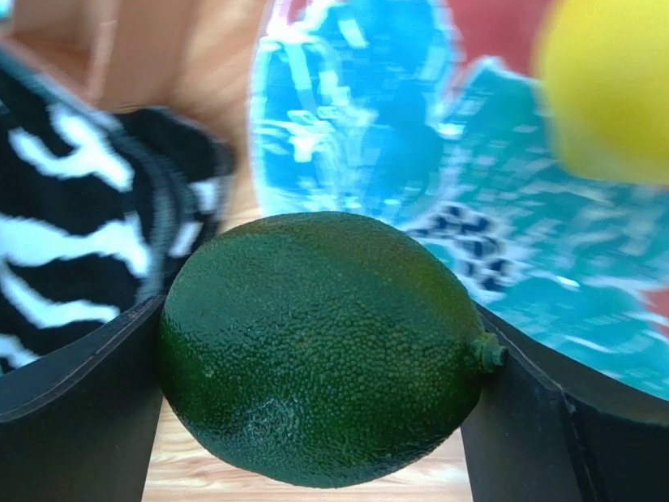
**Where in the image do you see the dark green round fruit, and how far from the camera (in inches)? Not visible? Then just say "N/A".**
column 319, row 345, 3.8 inches

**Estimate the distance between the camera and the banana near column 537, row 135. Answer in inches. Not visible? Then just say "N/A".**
N/A

